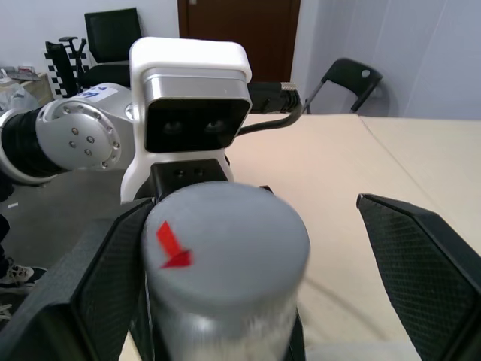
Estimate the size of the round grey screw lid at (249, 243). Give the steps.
Real size ≈ 4.5 cm
Endpoints: (143, 253), (308, 239)
Size in the image = √((308 − 143)² + (253 − 239)²) = 166 px
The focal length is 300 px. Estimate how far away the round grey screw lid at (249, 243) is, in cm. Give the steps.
Depth = focal length × real size ÷ size in the image = 300 × 4.5 ÷ 166 = 8.1 cm
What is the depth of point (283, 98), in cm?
14.5
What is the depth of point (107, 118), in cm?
20.4
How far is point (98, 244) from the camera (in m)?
0.065
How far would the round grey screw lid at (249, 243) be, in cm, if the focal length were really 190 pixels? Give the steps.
Depth = focal length × real size ÷ size in the image = 190 × 4.5 ÷ 166 = 5.2 cm
